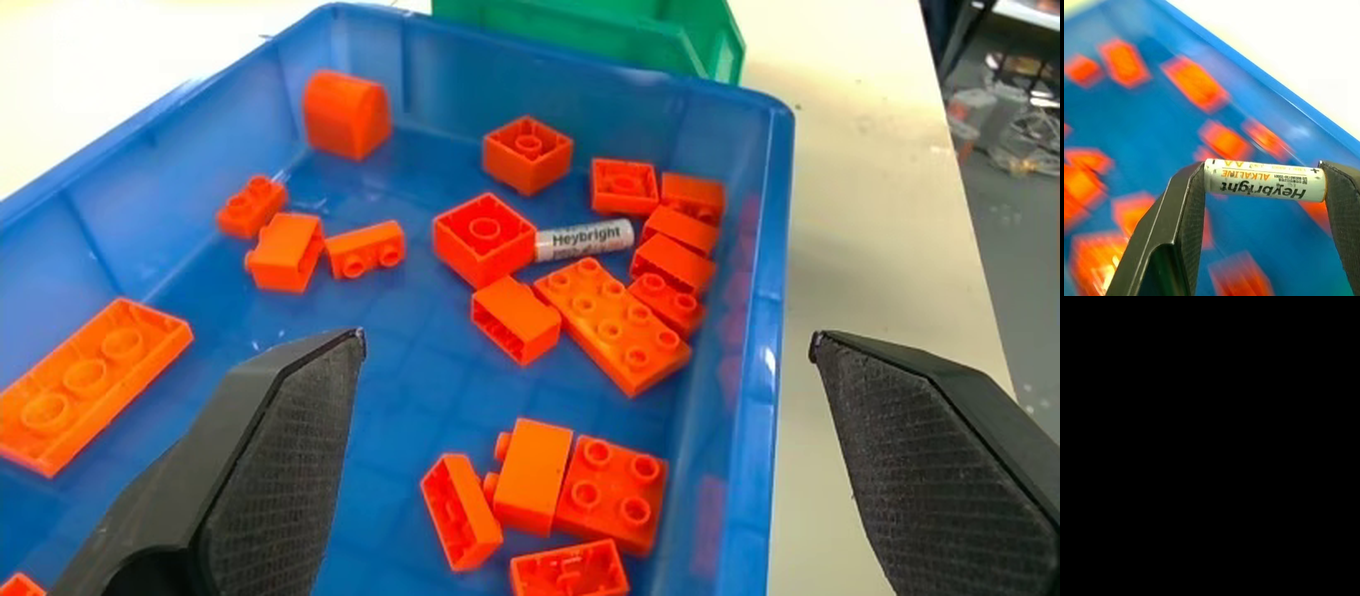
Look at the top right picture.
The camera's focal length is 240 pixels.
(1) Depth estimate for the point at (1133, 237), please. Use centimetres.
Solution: 6.4 cm
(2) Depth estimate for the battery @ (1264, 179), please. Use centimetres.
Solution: 9.3 cm
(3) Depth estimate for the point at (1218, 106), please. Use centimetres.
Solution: 23.7 cm
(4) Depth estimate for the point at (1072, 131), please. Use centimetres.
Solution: 24.4 cm
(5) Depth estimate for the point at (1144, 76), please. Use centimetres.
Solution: 26.7 cm
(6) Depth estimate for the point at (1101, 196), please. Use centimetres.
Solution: 20.9 cm
